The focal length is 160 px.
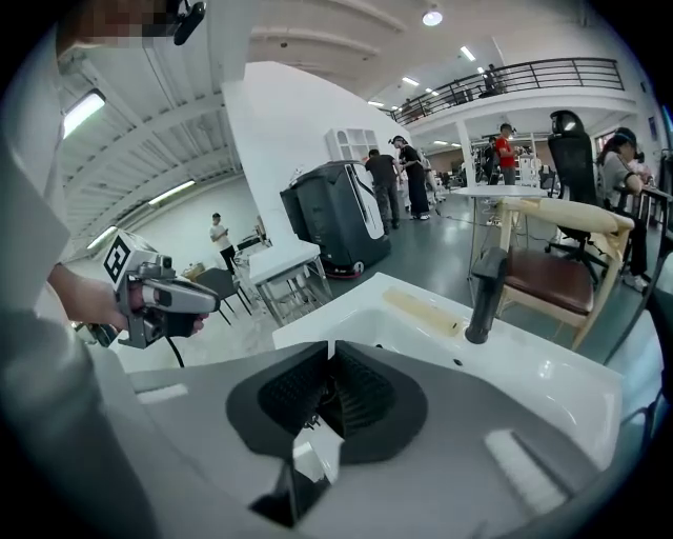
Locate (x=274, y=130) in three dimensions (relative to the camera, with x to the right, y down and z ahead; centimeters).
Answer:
(-89.2, -210.0, 195.1)

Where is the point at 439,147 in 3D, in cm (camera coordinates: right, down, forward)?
(384.3, -425.6, 435.3)

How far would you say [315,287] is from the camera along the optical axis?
1.663 m

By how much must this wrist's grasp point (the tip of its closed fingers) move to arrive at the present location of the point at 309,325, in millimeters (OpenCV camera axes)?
(-57, 114, 318)

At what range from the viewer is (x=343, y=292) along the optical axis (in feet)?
4.644

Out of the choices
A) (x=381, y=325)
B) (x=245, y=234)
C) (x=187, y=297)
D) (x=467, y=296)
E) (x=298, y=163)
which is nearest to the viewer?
(x=187, y=297)

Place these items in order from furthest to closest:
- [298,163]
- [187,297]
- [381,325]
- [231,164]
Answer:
[231,164] → [298,163] → [381,325] → [187,297]

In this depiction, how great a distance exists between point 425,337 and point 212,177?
17.787ft

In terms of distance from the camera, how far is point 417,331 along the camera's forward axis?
318 mm

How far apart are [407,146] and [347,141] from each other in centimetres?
105.7

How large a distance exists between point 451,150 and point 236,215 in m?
7.459

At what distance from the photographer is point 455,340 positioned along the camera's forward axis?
0.253 m

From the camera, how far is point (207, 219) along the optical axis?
12.472ft

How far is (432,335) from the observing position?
29.0 centimetres

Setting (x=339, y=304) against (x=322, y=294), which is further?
(x=322, y=294)

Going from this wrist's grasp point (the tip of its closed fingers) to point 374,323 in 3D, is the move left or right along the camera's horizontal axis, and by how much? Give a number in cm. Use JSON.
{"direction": "right", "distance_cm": 12.5}

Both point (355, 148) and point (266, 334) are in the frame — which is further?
point (355, 148)

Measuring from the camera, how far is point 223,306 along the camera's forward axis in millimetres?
2523

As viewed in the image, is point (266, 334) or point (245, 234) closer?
point (266, 334)

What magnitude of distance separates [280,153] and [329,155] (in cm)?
92.1

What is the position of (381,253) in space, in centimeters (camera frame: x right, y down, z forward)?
(51.6, -13.3, 165.3)

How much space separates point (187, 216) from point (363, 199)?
16.090 ft

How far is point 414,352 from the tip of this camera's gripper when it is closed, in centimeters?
34.6

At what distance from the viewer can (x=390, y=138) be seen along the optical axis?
3.040 meters

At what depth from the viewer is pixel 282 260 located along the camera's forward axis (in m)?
1.019

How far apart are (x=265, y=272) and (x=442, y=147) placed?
6942 mm

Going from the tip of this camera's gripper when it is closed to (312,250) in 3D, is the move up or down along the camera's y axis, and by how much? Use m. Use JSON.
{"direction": "up", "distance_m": 0.157}
